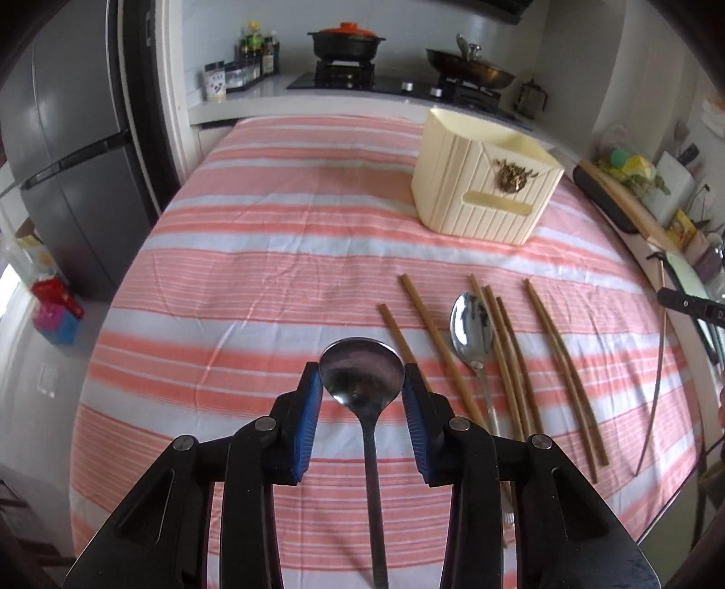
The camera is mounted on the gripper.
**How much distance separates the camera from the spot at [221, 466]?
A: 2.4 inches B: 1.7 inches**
A

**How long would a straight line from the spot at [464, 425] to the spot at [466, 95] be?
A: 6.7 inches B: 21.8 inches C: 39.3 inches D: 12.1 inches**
C

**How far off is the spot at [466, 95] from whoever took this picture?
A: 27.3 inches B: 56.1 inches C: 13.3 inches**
A

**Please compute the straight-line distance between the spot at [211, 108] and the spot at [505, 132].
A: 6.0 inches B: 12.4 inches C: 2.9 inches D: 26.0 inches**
D

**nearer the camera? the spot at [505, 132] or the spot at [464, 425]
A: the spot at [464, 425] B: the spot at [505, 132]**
A

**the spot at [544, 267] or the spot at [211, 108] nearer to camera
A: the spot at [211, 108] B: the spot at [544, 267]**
B

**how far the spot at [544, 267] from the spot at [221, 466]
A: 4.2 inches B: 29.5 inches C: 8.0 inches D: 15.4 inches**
D

